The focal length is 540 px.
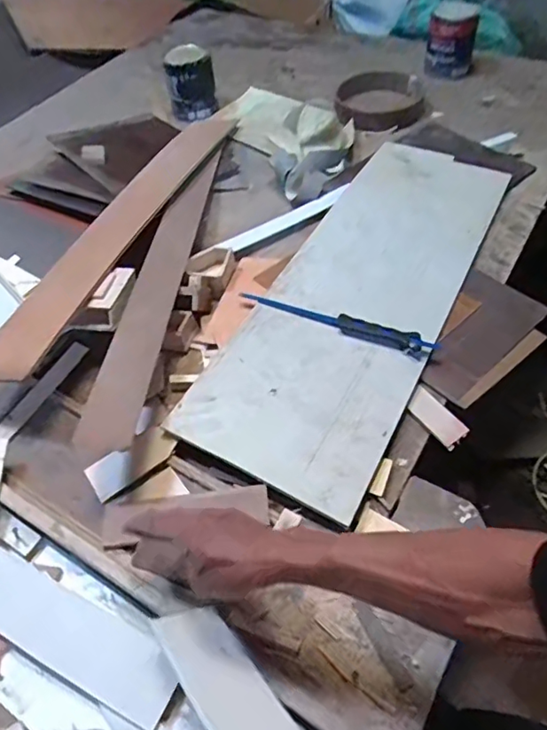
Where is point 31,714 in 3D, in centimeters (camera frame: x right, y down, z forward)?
(-23.3, 33.7, 52.4)

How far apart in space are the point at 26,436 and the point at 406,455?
1.615ft

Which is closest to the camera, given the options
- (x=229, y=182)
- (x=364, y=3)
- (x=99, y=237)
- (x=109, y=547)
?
(x=109, y=547)

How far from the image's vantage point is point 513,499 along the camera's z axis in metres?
1.351

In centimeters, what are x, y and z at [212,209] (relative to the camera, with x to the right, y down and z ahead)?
(-11.4, -29.0, 101.2)

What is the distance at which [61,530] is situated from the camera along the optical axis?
603mm

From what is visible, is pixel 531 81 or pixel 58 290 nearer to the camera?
pixel 58 290

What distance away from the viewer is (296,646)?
1.738 feet

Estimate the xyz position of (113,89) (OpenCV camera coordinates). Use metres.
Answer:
(-0.401, -0.693, 1.364)

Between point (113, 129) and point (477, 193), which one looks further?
point (113, 129)

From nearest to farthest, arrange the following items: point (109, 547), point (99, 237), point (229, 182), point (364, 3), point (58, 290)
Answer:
point (109, 547), point (58, 290), point (99, 237), point (229, 182), point (364, 3)

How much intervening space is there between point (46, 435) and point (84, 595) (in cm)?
22.2

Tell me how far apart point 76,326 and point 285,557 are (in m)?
0.480

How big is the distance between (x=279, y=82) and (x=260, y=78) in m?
0.061

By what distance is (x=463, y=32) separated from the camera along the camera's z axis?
1074mm

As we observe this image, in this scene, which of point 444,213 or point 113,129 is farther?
point 113,129

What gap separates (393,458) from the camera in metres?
0.677

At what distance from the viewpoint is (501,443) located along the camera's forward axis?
150.4cm

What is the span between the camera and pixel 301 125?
3.688ft

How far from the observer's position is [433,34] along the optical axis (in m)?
1.123

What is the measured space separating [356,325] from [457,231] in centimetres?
26.8

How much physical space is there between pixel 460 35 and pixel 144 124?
66.7cm

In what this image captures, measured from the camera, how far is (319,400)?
0.690 meters
